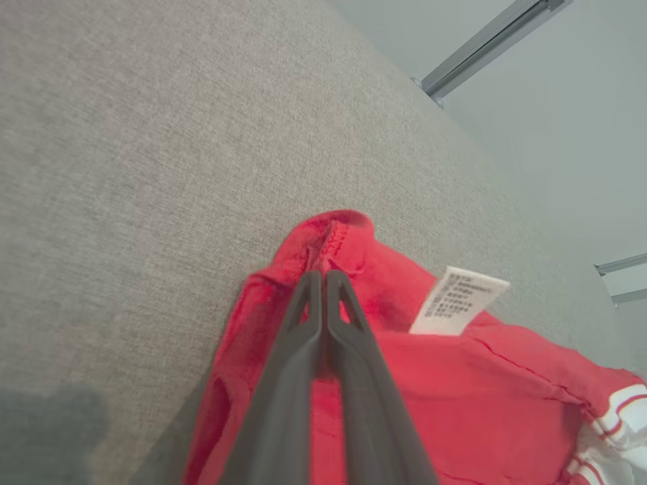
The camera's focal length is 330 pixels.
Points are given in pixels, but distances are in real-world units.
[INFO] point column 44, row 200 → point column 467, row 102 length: 79.3 centimetres
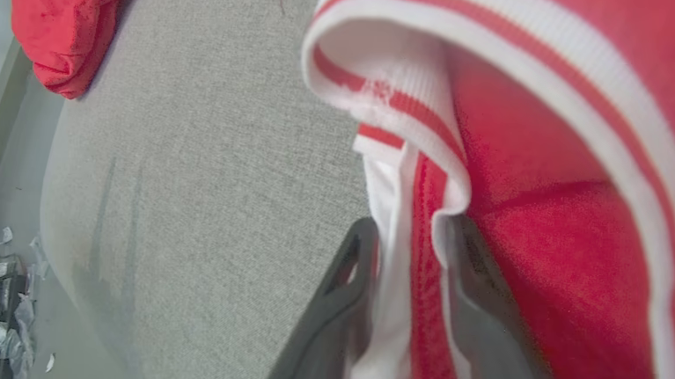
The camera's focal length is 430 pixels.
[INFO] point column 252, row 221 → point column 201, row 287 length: 5.0 centimetres
